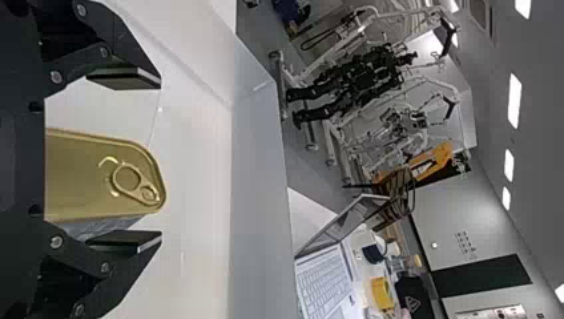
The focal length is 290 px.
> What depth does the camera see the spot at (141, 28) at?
~271mm
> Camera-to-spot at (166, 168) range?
~270mm
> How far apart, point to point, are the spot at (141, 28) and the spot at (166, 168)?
~135mm
